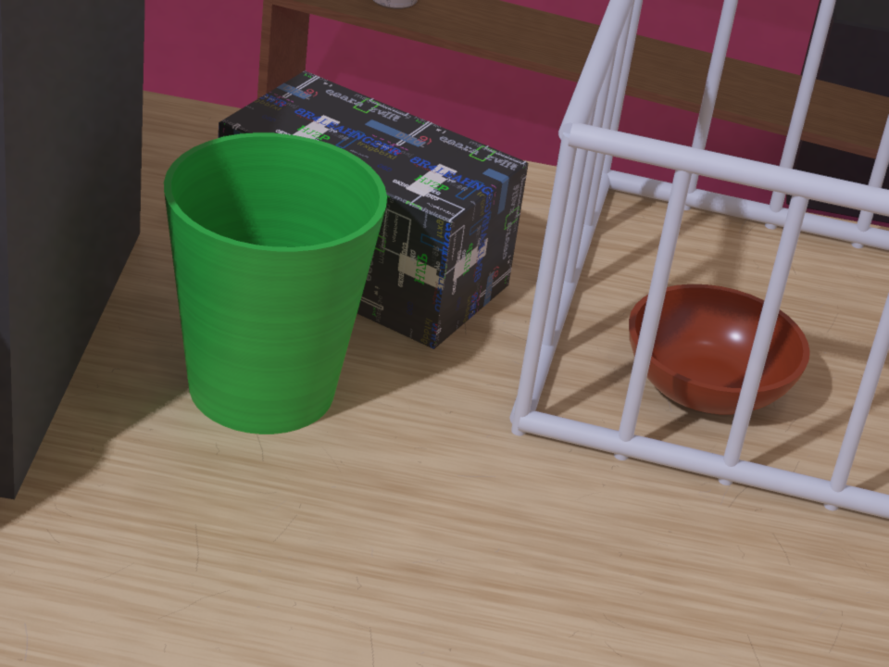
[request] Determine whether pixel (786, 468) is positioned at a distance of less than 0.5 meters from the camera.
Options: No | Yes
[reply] No
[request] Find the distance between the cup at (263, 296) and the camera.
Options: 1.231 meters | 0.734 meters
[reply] 0.734 meters
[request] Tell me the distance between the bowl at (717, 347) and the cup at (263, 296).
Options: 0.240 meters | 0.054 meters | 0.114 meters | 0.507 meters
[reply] 0.240 meters
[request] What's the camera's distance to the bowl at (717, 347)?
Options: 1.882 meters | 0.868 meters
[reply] 0.868 meters
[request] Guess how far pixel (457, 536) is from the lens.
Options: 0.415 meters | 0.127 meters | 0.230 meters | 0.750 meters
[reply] 0.750 meters
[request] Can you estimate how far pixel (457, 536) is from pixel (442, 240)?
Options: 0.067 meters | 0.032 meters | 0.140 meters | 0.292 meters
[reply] 0.140 meters
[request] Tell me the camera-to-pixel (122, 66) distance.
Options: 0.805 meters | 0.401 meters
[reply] 0.805 meters
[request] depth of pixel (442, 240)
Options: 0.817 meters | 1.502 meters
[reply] 0.817 meters
